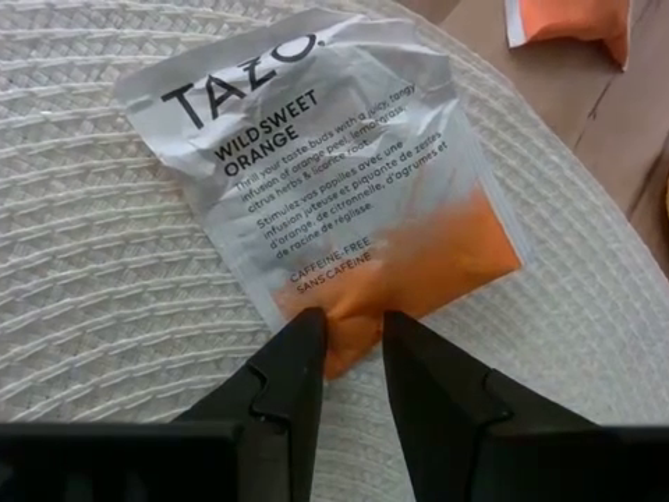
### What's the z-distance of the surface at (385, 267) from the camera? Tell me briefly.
10.0 centimeters or so.

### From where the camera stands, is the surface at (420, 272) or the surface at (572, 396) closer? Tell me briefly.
The surface at (420, 272) is nearer the lens.

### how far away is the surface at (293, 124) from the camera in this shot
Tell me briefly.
It's roughly 9.1 centimeters from the lens.

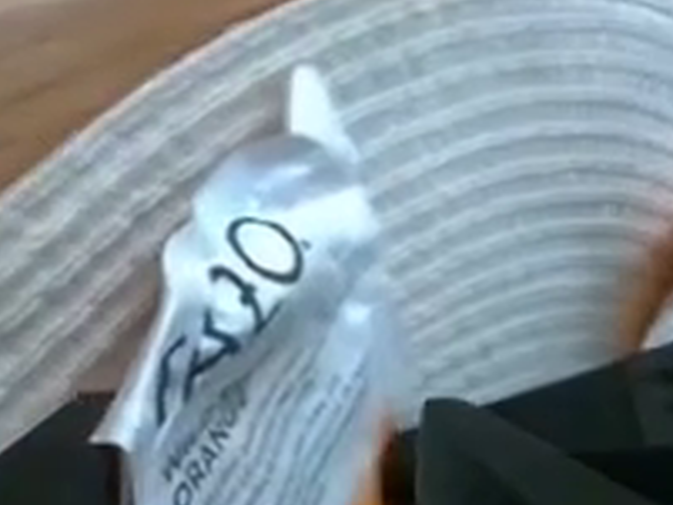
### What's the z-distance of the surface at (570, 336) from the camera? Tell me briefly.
20.1 centimeters or so.

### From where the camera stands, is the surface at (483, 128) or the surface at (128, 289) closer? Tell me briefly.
The surface at (128, 289) is nearer the lens.

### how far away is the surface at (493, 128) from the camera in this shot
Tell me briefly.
It's roughly 16.8 centimeters from the lens.

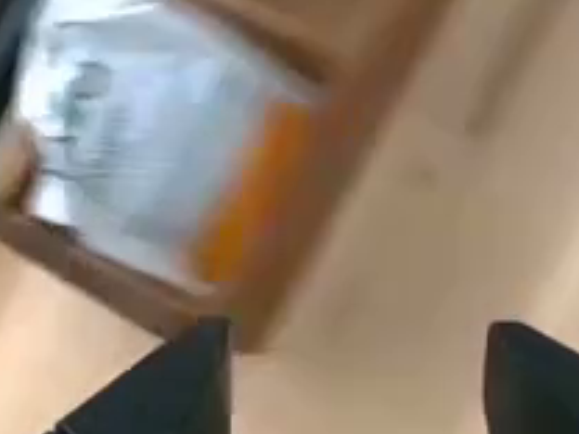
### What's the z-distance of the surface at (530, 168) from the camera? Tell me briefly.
25.6 centimeters or so.

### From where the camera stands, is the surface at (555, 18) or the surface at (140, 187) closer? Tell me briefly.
The surface at (140, 187) is nearer the lens.

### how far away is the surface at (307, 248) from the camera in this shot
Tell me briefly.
It's roughly 25.5 centimeters from the lens.

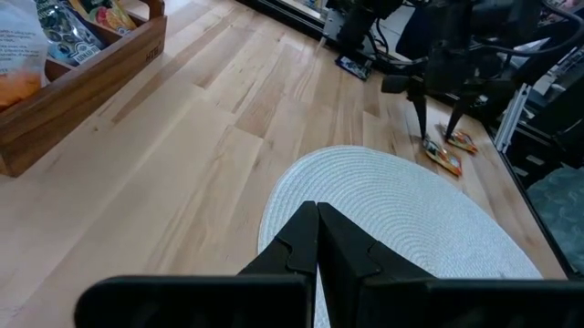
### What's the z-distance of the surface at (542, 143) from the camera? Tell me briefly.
68.3 centimeters or so.

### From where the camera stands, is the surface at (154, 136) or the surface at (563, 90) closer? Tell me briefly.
The surface at (154, 136) is nearer the lens.

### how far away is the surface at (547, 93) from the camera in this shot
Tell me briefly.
It's roughly 252.1 centimeters from the lens.

